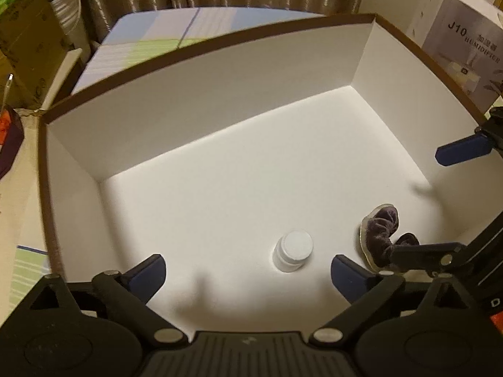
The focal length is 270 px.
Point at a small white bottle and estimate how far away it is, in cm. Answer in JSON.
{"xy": [293, 248], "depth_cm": 19.9}
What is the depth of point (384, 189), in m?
0.27
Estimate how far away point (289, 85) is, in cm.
29.1
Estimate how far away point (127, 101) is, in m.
0.21
